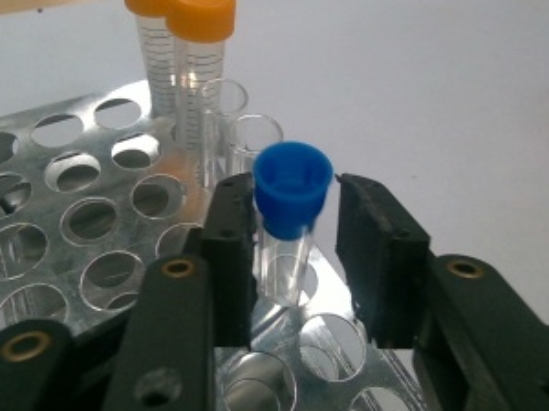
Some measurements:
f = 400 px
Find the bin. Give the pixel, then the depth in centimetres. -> I don't see any bin in this image.
Is there a blue-capped tube in view? Return a boolean. -> True
distance from camera to the metal rack near (64, 212)? Tell me briefly. -> That's 12.7 cm.
